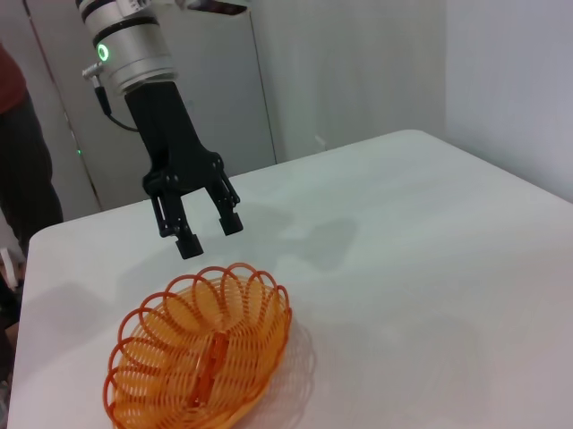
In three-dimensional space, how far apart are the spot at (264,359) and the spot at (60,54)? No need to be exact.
Roughly 162 cm

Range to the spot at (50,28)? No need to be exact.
Roughly 170 cm

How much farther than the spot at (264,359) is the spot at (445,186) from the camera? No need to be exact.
Roughly 27 cm

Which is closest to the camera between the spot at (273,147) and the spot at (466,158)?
The spot at (466,158)

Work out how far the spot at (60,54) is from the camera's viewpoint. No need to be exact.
Roughly 175 cm

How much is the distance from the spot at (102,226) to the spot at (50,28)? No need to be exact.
Roughly 125 cm

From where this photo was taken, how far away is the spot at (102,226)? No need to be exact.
Roughly 72 cm

